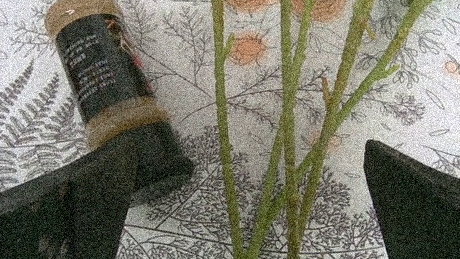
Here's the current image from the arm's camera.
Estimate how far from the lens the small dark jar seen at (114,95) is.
0.169 m
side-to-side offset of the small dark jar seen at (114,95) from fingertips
0.062 m to the left
